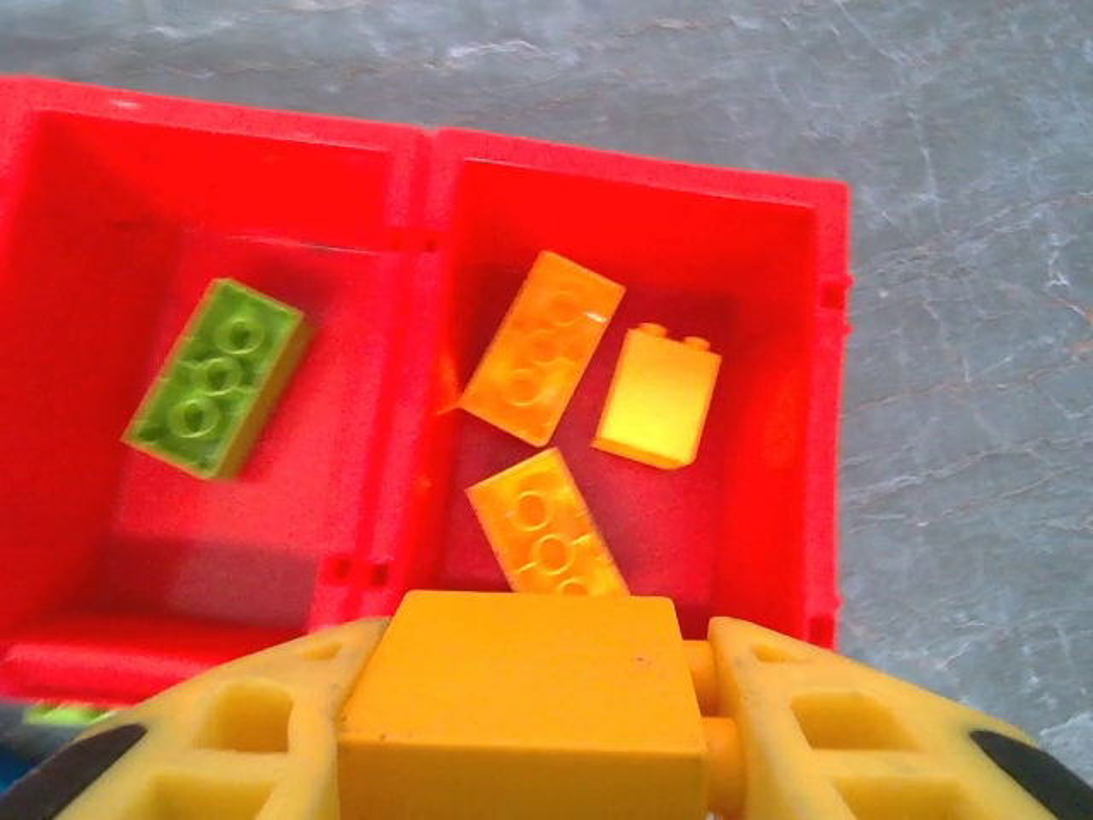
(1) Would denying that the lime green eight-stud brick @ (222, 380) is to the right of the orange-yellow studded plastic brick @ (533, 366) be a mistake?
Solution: no
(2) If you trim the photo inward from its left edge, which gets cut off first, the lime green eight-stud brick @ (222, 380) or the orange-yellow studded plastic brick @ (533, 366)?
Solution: the lime green eight-stud brick
